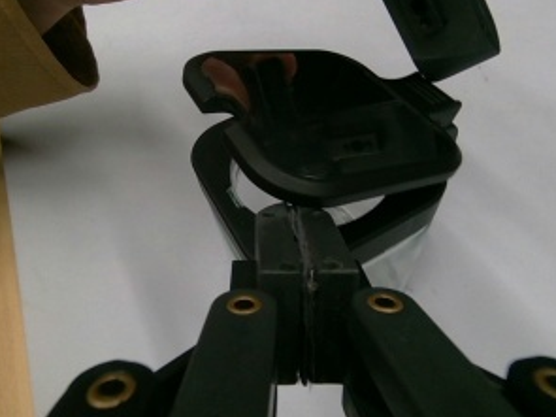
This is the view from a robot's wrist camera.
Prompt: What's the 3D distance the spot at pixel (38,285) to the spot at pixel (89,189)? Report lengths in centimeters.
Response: 6.7

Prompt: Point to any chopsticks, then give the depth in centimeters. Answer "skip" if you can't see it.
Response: skip

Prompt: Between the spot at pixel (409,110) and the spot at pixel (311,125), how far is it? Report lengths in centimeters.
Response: 3.7

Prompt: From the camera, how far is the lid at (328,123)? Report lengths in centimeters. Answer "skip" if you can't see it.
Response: 13.8

